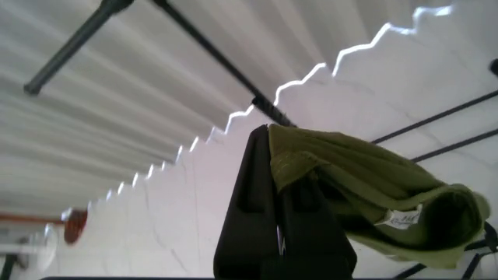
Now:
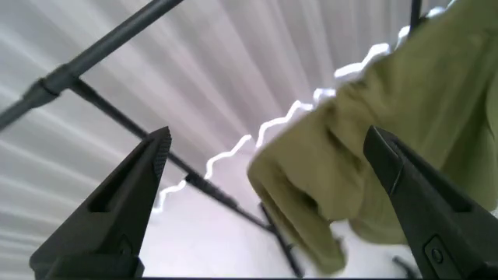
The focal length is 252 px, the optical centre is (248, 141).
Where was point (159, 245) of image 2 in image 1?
[225, 162]
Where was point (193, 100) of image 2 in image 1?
[266, 19]
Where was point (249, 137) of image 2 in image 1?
[323, 65]
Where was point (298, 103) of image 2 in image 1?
[390, 26]
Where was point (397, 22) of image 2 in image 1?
out of view
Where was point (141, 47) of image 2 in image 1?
out of view
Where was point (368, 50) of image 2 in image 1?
out of view
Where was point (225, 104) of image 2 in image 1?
[301, 25]
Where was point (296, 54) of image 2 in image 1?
out of view
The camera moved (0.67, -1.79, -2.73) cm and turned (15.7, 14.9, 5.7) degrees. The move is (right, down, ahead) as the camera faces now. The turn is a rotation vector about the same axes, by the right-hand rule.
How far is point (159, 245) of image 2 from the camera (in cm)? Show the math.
Match in image 1: (225, 162)
Lens distortion: small
Corrected for the turn = (225, 162) rotated by (-15.7, -14.9, -5.7) degrees = (158, 245)
Disparity in x = 158 - 159 = -1 px, too small to triangulate
Depth: about 149.7 cm
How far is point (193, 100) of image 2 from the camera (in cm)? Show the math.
Match in image 1: (266, 19)
Lens distortion: small
Corrected for the turn = (266, 19) rotated by (-15.7, -14.9, -5.7) degrees = (193, 97)
Disparity in y = 97 - 100 = -3 px, too small to triangulate
Depth: about 126.9 cm
